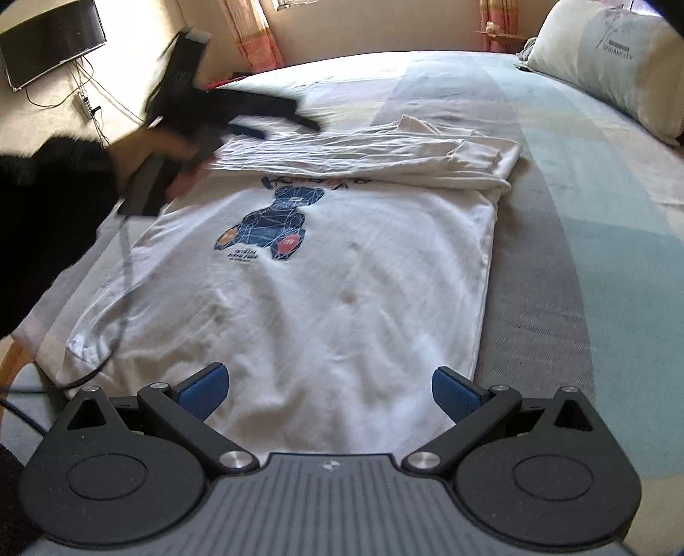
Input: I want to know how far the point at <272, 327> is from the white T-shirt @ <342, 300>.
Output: 5.6cm
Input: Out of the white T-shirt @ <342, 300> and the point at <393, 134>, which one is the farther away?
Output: the point at <393, 134>
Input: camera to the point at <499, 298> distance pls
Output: 20.8cm
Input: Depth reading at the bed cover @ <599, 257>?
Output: 20.4cm
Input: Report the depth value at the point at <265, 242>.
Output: 30.4cm
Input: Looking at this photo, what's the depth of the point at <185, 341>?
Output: 24.0cm
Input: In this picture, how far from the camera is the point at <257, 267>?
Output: 27.9cm
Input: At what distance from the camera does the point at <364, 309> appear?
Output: 22.6cm
